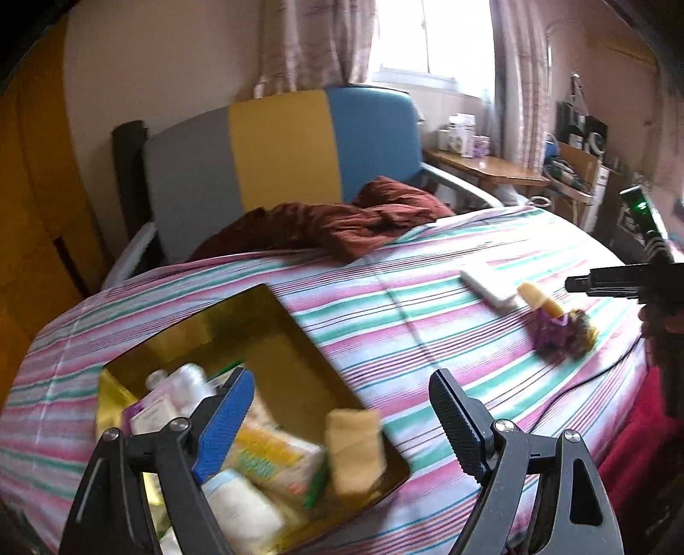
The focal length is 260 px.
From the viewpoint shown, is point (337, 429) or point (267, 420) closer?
point (337, 429)

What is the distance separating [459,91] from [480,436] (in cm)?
176.6

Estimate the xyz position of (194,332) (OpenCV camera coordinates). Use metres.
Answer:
(-0.191, 0.044, 0.306)

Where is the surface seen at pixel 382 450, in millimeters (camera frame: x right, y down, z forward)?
(34, 120, 182)

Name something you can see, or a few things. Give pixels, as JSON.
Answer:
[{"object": "gold tin", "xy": [274, 308]}]

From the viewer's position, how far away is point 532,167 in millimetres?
1178

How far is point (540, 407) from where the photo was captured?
213mm

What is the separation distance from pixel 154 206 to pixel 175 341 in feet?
2.687

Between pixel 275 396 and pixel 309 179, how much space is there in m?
0.842

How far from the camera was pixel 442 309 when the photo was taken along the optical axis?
1.143 ft

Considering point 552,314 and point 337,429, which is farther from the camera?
point 552,314

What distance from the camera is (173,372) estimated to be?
0.946 feet

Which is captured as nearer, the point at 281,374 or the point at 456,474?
the point at 456,474

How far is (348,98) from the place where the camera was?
0.802 metres

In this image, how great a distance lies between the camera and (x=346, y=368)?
0.286m

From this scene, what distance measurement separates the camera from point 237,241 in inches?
22.74

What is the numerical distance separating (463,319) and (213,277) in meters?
0.419

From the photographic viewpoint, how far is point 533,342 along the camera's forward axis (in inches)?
11.25
